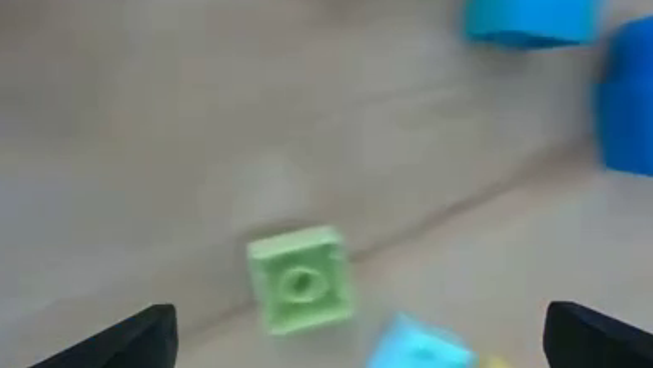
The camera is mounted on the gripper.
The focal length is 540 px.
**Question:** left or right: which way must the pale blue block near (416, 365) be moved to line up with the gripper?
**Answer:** left

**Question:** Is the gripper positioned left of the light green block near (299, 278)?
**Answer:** no

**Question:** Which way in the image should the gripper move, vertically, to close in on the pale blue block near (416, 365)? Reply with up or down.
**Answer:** down

